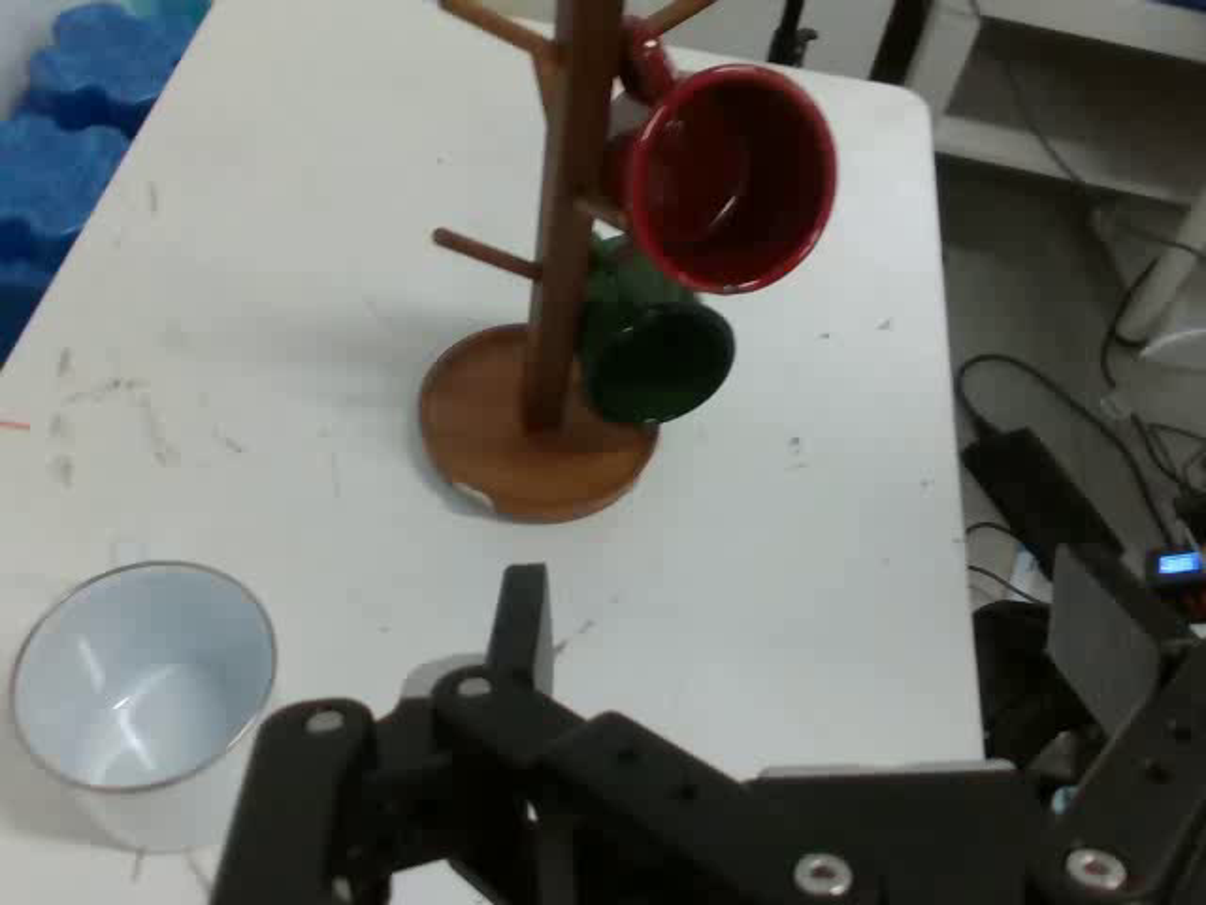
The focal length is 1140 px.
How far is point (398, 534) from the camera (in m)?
0.65
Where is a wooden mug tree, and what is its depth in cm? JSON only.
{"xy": [513, 434], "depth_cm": 68.4}
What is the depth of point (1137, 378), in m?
1.55
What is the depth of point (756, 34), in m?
1.37
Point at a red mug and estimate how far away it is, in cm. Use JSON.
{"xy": [722, 174], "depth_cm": 58.6}
